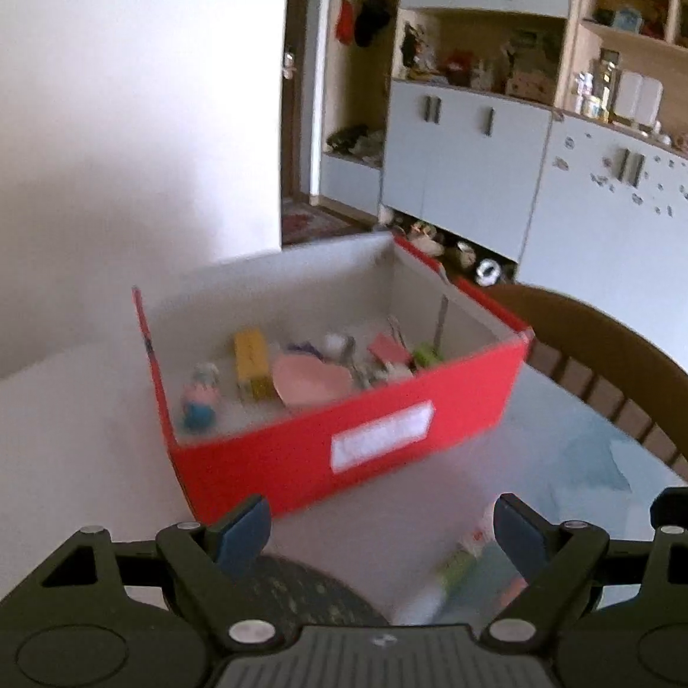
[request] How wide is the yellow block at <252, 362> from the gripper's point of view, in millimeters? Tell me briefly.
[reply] The true width of the yellow block at <252, 362> is 34 millimeters.
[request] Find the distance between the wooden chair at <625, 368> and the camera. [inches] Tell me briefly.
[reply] From the viewpoint of this photo, the wooden chair at <625, 368> is 20.5 inches away.
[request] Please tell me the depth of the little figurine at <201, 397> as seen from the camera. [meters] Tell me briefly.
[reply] The little figurine at <201, 397> sits 0.361 meters from the camera.
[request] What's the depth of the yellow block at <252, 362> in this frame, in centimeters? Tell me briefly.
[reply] The yellow block at <252, 362> is at a depth of 39.4 centimeters.
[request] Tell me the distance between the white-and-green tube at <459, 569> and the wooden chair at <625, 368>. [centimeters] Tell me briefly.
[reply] From the white-and-green tube at <459, 569> to the wooden chair at <625, 368> it is 38.8 centimeters.
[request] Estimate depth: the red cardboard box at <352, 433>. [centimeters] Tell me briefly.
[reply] The red cardboard box at <352, 433> sits 28.9 centimeters from the camera.
